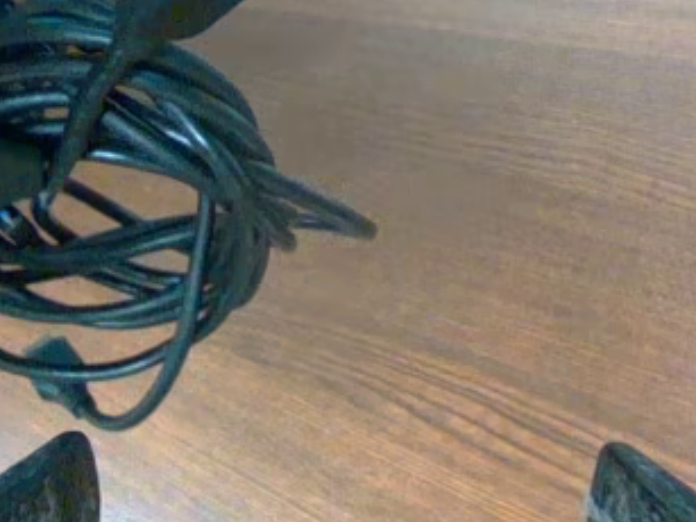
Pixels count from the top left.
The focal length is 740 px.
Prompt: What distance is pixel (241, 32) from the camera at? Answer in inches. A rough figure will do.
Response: About 25 in.

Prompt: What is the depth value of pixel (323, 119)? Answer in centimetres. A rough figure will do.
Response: Maybe 54 cm.

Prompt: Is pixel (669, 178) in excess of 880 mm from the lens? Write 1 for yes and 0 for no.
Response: 0

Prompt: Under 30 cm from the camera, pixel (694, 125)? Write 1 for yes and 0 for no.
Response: 0

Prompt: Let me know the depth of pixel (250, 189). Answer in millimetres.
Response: That's 173 mm.

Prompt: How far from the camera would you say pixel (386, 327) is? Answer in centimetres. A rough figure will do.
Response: Roughly 45 cm from the viewpoint.

